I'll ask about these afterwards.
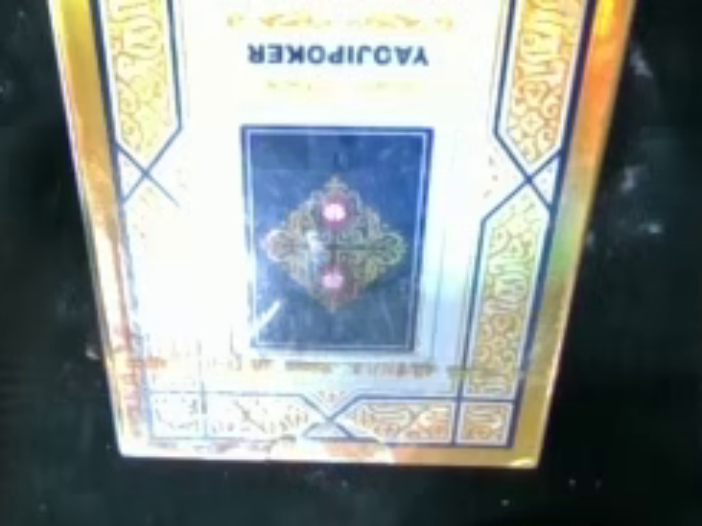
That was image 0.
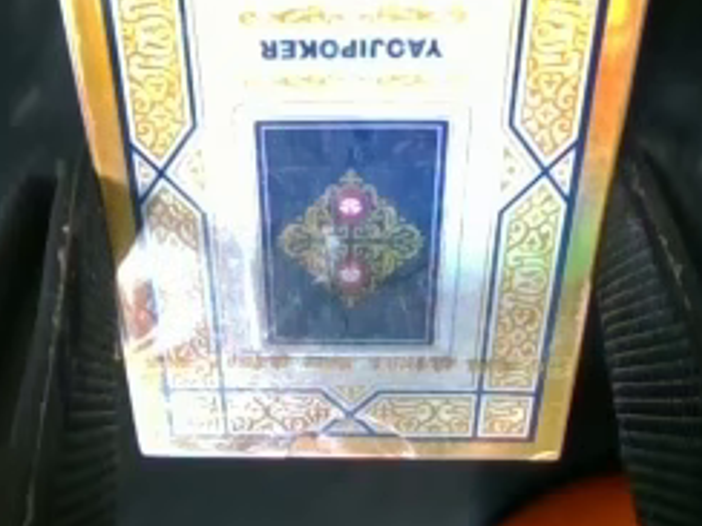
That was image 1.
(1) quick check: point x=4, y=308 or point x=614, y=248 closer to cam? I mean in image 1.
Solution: It's point x=4, y=308.
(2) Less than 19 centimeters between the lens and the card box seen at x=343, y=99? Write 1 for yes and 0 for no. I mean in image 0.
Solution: 1
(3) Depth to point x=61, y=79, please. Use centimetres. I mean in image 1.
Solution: 12.4 centimeters, roughly.
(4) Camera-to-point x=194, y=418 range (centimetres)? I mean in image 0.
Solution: The camera is 13.0 centimeters from point x=194, y=418.
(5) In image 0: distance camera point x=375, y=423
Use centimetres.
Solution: It's 13.1 centimeters away.
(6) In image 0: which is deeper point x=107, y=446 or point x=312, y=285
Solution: The farther one is point x=107, y=446.
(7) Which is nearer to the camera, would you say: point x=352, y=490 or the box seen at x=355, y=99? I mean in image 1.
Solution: The box seen at x=355, y=99 is in front.
